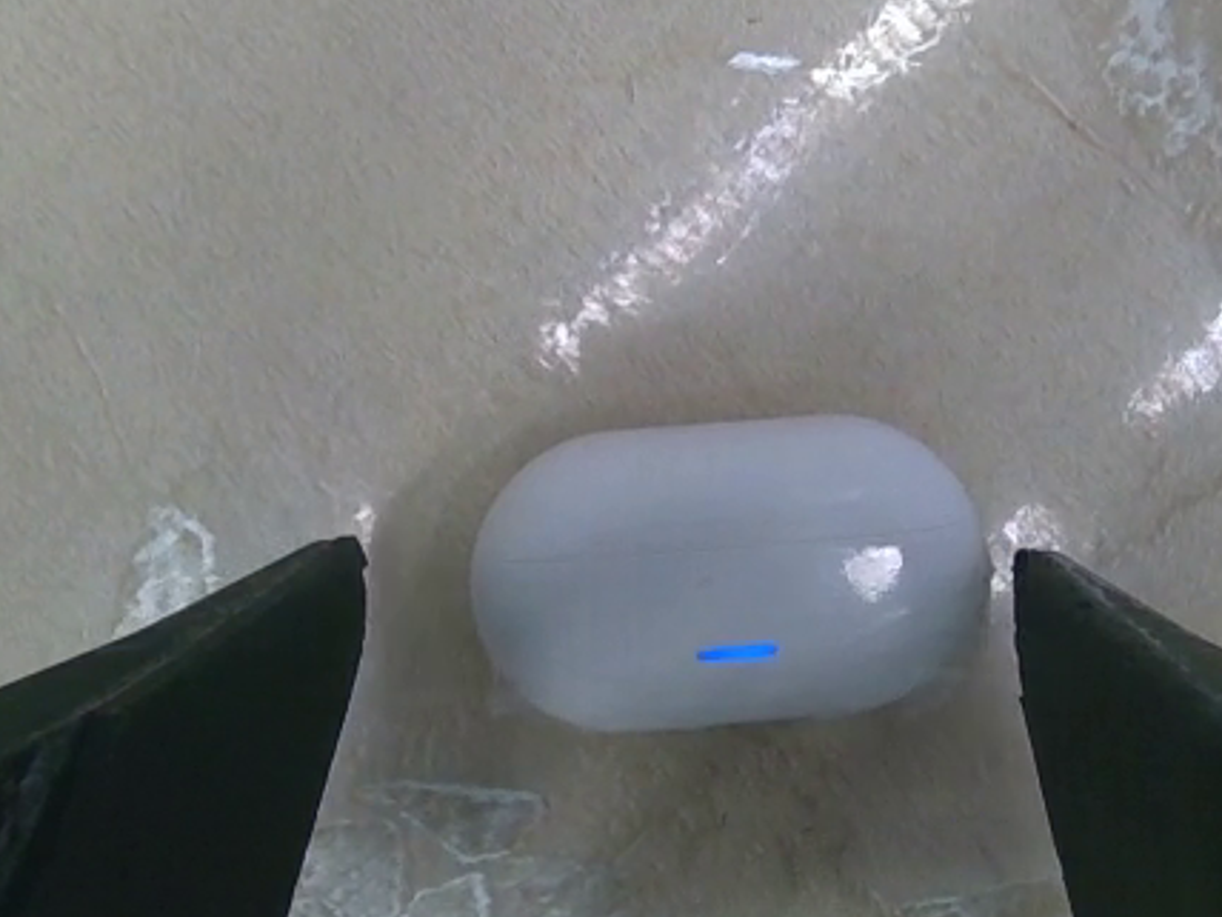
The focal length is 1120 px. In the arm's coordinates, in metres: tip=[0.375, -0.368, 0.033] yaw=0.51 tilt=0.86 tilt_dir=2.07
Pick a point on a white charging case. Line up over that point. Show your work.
White charging case: pixel (758, 569)
Spot straight below the gripper: (684, 569)
Error right in the image ≈ 0.009 m
Error up in the image ≈ 0.002 m
Image right, in the arm's axes = (cos(yaw), sin(yaw)) = (cos(0.51), sin(0.51)) = (0.873, 0.488)
Image up, in the arm's axes = (-sin(yaw), cos(yaw)) = (-0.488, 0.873)
Move = error right × image right + error up × image up = 0.009 × (0.873, 0.488) + 0.002 × (-0.488, 0.873) = (0.007, 0.006) m
Target = tip + move = (0.375, -0.368) + (0.007, 0.006) = (0.382, -0.362) m
Length of the move = √(0.007² + 0.006²) = 0.009 m
Lined up before moving (within 0.02 m)? 0.009 < 0.02, so yes
